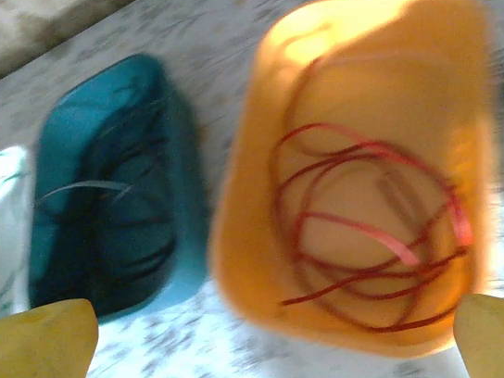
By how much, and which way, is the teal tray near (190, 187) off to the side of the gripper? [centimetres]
6.7 centimetres to the left.
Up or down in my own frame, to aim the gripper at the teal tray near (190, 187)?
Down.
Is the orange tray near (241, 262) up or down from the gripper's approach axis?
Down.
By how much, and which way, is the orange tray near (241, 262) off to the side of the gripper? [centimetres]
2.1 centimetres to the left.
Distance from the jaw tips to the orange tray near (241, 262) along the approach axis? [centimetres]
About 13.9 centimetres.
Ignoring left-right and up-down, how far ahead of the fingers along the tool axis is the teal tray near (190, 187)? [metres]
About 0.202 metres.
